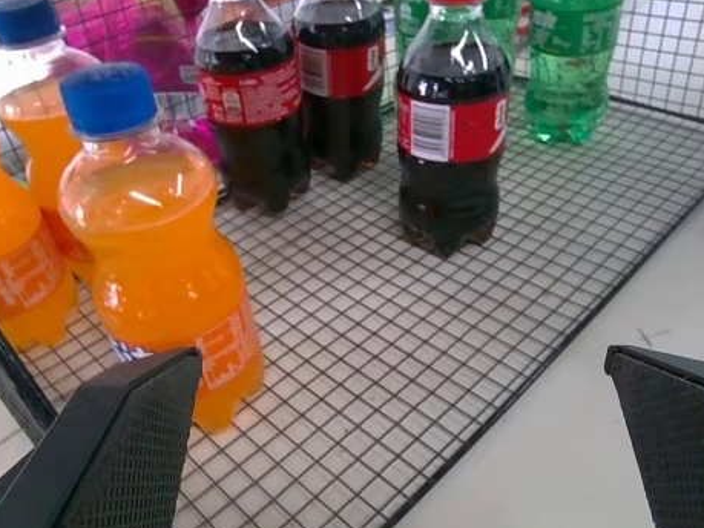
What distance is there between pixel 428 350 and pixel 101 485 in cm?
24.8

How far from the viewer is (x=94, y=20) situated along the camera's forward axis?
460 mm

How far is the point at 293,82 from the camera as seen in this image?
1.205ft

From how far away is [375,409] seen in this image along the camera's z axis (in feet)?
0.903

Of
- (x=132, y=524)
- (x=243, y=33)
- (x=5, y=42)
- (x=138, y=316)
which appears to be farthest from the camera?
(x=243, y=33)

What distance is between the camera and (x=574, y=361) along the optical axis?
28.9cm

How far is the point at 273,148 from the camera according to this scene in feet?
1.238

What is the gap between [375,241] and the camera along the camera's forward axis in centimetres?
38.2

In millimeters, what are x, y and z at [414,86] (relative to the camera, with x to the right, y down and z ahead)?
(32, -90, 311)

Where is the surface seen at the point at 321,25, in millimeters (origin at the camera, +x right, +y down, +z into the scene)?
(-19, -144, 371)

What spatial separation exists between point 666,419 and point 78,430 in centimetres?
7.9

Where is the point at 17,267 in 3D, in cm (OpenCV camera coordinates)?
(-16.4, 0.2, 29.2)

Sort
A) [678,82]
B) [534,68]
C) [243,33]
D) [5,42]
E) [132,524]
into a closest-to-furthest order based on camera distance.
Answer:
[132,524]
[5,42]
[243,33]
[534,68]
[678,82]

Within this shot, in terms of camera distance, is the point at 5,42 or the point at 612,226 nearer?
the point at 5,42

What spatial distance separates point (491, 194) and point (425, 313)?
0.264ft

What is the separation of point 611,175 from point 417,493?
11.30 inches

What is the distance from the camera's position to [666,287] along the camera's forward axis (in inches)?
12.84

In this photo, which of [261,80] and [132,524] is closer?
[132,524]

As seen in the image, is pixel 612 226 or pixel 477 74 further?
pixel 612 226

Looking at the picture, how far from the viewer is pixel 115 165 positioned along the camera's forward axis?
0.672ft

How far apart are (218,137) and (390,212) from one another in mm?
121

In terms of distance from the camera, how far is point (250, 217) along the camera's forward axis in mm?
411

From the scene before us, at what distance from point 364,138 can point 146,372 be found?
1.176 ft
